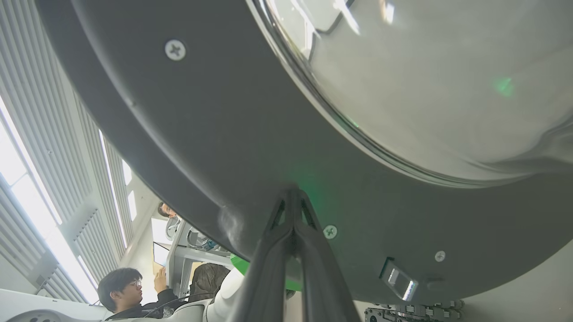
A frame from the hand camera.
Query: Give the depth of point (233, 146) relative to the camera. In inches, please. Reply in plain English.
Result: Along the camera's viewing axis, point (233, 146) is 4.2 inches out.
